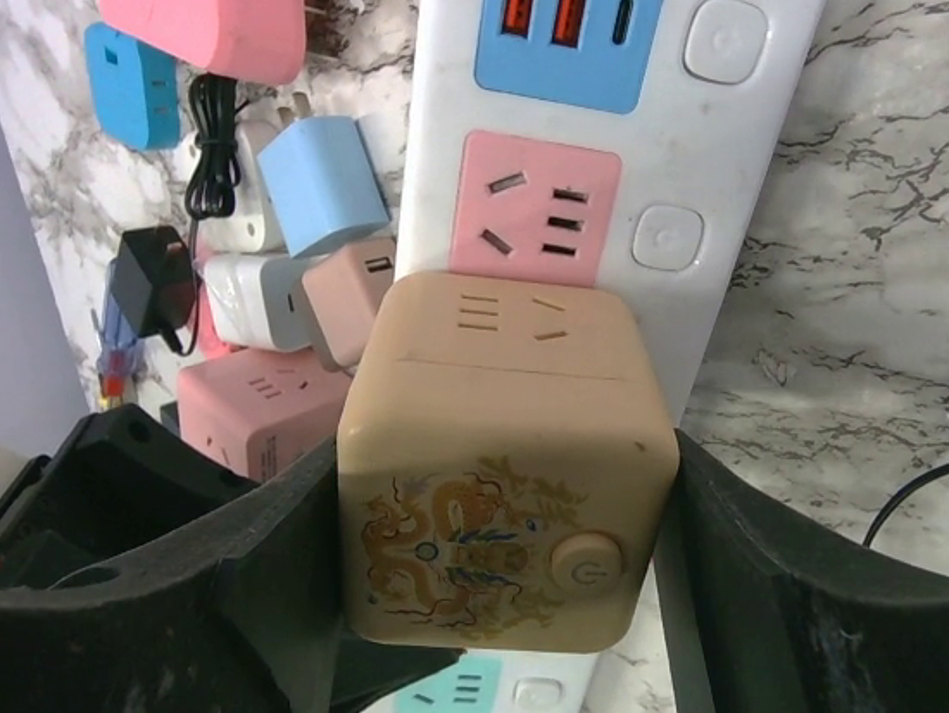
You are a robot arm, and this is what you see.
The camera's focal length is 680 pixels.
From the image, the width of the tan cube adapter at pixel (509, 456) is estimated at 0.054 metres.
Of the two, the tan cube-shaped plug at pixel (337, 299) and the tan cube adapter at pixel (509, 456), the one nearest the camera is the tan cube adapter.
